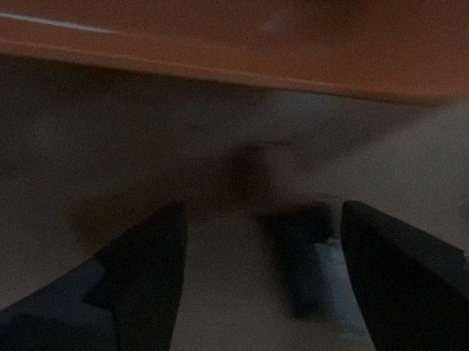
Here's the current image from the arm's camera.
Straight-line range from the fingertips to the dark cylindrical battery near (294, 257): 2.0 centimeters.
